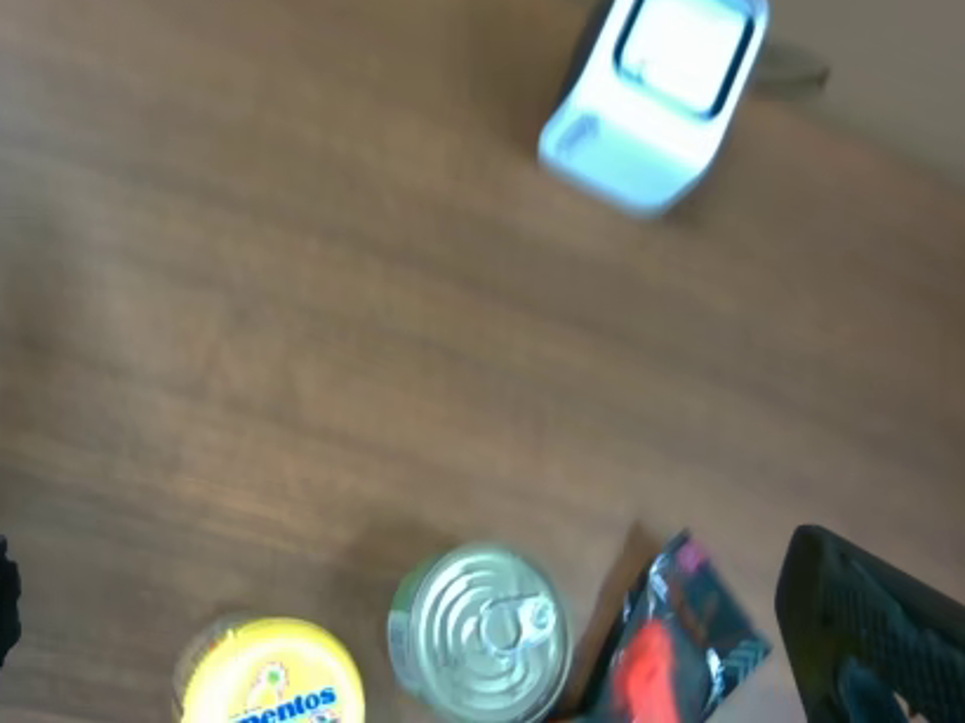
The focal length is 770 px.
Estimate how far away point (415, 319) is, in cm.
39.9
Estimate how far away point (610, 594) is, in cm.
38.2
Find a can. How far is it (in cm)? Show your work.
Location: (478, 632)
Edges: (387, 633), (568, 633)
Size in the image = 568 - 387 = 181 px
Real size ≈ 8.0 cm
Distance from the camera = focal length × real size / size in the image = 770 × 8.0 / 181 = 34.0 cm
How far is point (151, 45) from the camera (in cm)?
40.4
